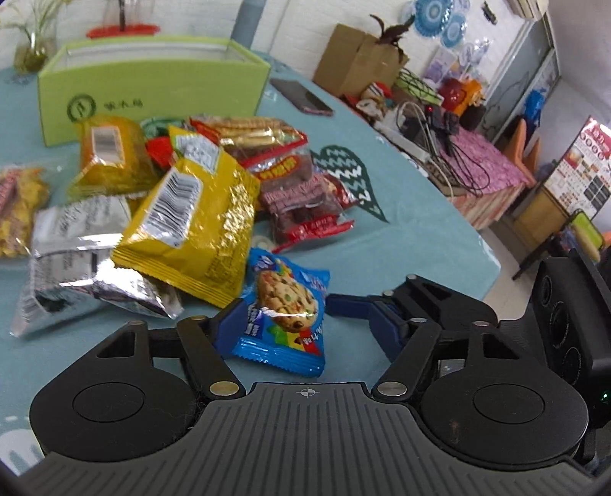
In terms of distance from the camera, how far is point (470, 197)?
0.84 metres

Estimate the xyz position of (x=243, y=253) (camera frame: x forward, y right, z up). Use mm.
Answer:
(187, -46, -10)

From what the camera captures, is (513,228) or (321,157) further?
(513,228)

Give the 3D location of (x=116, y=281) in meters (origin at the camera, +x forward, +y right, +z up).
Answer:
(0.124, -0.104, -0.023)

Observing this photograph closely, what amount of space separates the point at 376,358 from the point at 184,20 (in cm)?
85.8

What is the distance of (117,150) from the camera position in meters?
0.16

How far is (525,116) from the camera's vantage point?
214.8 centimetres

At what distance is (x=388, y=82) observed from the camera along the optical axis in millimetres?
938

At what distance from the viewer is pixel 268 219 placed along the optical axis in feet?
0.84

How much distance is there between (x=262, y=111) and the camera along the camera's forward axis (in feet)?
1.36

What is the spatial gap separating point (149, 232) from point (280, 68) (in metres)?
0.69

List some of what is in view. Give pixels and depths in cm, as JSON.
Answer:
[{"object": "green box", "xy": [153, 84], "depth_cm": 24.0}, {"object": "yellow bag", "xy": [191, 229], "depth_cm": 15.2}, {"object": "silver bag", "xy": [76, 260], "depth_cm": 11.4}, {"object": "blue cookie packet", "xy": [286, 305], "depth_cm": 17.2}]

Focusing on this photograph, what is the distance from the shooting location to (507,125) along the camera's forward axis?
90.25 inches

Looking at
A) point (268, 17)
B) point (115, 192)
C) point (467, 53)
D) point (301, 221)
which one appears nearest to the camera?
point (115, 192)

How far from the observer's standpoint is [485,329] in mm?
85

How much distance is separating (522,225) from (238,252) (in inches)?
111.68

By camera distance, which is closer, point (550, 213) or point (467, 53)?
point (467, 53)

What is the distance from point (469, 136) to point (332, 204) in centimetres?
176.4
